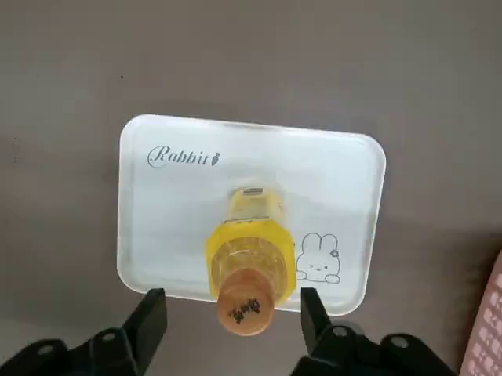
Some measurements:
- Cam-frame fingertip up/down to face the Rock Sugar Pear: up
- the Rock Sugar Pear forward distance from tips along the approach axis: 1.8 centimetres
- left/right shift for the Rock Sugar Pear: right: 0.8 centimetres
